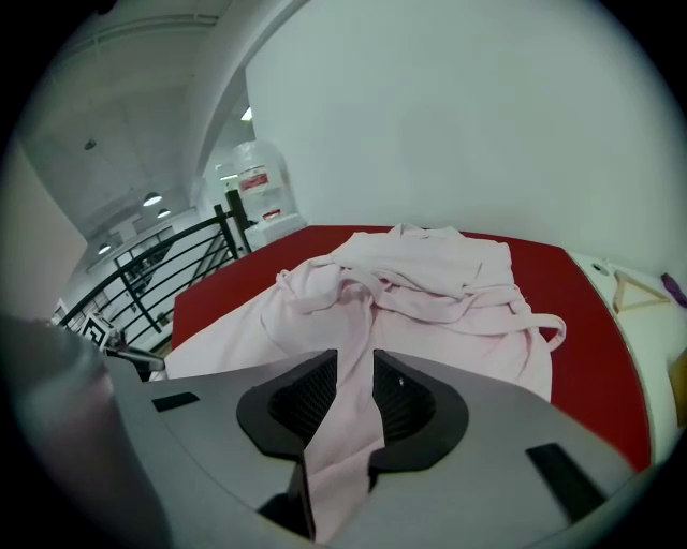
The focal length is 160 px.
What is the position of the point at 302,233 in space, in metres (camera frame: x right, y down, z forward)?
(-0.254, -0.208, 0.816)

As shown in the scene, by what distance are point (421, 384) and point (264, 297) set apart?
34.2 centimetres

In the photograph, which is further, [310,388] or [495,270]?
[495,270]

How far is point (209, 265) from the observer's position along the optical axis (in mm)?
2337

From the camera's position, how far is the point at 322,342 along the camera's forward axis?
0.701ft

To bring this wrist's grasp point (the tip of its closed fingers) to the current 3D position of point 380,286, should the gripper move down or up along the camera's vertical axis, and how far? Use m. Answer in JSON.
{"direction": "up", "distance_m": 0.029}

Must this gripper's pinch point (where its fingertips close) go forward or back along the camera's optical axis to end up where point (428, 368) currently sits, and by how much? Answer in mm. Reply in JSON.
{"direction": "back", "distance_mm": 28}

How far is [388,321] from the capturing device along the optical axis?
8.90 inches

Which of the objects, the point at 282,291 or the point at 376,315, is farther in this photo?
the point at 282,291

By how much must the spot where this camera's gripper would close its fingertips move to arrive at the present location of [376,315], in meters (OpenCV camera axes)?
(0.046, 0.013, 0.134)

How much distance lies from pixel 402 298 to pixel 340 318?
4.12 inches

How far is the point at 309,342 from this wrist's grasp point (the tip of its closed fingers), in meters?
0.131

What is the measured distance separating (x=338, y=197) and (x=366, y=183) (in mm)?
169

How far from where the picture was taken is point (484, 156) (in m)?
0.338

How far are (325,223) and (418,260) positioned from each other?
2.135 ft

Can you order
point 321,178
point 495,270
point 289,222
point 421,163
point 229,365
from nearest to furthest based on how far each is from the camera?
point 229,365, point 495,270, point 421,163, point 321,178, point 289,222

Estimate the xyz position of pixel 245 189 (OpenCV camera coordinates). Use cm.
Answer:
(-56.8, -45.1, 72.7)

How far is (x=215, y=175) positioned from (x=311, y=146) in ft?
13.249

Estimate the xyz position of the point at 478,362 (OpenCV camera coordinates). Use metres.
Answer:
(0.140, 0.100, 0.137)

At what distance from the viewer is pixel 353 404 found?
0.455 ft

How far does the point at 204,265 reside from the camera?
7.533 feet

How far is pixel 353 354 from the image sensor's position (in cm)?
19.0

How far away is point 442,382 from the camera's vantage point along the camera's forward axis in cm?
6.3

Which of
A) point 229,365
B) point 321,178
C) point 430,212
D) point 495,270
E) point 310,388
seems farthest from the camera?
point 321,178

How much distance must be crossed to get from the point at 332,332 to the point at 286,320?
0.094m

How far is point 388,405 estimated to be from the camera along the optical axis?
81 mm

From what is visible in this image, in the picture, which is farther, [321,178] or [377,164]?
[321,178]
